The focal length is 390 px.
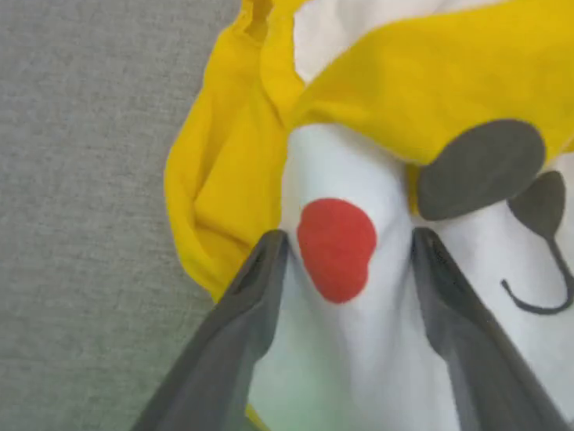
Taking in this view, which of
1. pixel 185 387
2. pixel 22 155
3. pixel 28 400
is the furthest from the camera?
pixel 22 155

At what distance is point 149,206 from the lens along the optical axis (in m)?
0.12

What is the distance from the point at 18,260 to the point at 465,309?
0.12 m

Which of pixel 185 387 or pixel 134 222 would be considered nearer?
pixel 185 387

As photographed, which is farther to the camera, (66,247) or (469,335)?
(66,247)

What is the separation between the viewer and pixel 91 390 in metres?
0.10

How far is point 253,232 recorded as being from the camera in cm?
11.0

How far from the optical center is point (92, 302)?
4.21 inches

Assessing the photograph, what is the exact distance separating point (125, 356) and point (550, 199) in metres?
0.12

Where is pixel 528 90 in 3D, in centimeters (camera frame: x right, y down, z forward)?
(4.4, -2.3, 6.5)

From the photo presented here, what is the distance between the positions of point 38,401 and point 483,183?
116 mm

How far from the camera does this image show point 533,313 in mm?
90

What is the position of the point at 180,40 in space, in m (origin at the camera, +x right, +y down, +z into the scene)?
(-0.039, -0.064, 0.144)

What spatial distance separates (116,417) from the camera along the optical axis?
0.10 meters

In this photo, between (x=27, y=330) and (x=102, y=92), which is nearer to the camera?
(x=27, y=330)

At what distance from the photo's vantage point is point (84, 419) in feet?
0.32

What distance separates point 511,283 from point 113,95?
0.440 feet

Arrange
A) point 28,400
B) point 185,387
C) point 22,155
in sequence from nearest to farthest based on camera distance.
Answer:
point 185,387
point 28,400
point 22,155

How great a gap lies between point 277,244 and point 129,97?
0.08 metres

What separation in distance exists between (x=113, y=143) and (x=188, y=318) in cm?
6.0

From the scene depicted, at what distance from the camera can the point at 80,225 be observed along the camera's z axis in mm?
115

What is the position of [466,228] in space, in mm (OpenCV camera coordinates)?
(46, 3, 94)

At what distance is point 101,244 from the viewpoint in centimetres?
11.3
